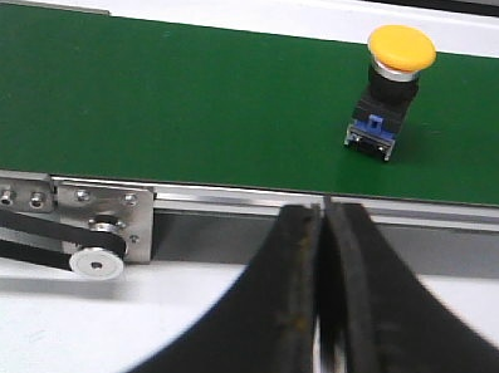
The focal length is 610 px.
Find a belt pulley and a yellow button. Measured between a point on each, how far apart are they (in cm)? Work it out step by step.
Belt pulley: pixel (94, 263), depth ~ 33.1 cm
Yellow button: pixel (401, 49), depth ~ 33.3 cm
Offset in the image plane ~ 20.0 cm
Depth offset = 33.3 - 33.1 = 0.2 cm
Total distance = sqrt(offset in the image plane**2 + depth offset**2) = sqrt(20.0**2 + 0.2**2) = 20.0 cm
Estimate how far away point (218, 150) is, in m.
0.357
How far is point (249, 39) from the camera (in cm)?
44.3
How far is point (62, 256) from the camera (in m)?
0.335
